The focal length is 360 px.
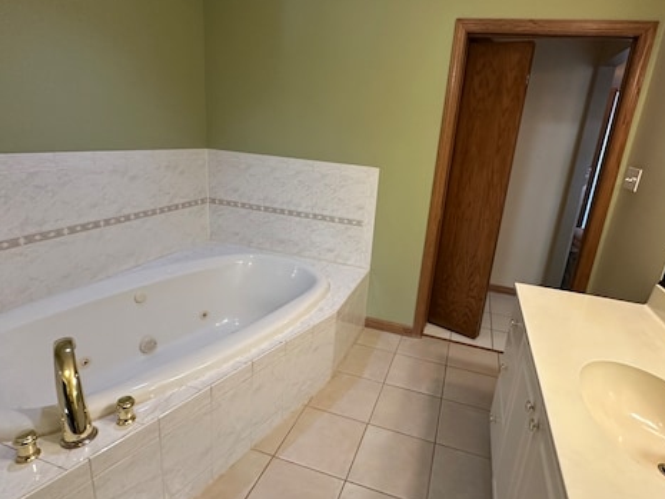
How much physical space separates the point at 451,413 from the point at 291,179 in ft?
5.68

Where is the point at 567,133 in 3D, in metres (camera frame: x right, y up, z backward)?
(1.93, 0.95, -2.79)

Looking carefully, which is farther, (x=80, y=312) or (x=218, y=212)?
(x=218, y=212)

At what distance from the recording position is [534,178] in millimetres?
2963

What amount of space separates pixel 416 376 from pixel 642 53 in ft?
6.81

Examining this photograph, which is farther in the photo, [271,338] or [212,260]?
[212,260]

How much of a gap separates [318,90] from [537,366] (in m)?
1.99

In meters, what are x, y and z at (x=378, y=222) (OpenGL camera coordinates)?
(0.32, 0.18, -2.40)

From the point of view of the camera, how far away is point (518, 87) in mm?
2092

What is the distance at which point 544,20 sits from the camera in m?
1.77

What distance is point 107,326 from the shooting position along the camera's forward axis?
6.22 feet

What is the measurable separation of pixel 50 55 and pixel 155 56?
1.90 ft

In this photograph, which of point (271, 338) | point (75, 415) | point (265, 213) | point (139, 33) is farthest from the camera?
point (265, 213)

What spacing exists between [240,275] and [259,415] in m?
1.05

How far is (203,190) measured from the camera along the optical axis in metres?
2.69

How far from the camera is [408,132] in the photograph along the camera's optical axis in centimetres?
218

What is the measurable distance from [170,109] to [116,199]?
671 millimetres

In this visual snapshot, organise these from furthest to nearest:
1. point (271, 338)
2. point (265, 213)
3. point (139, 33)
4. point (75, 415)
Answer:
1. point (265, 213)
2. point (139, 33)
3. point (271, 338)
4. point (75, 415)

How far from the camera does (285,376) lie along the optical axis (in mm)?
1680

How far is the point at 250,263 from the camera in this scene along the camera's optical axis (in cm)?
248

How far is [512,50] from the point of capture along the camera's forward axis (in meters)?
2.07

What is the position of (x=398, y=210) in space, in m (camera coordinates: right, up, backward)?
(0.44, 0.25, -2.33)

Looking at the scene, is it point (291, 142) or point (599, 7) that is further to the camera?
point (291, 142)
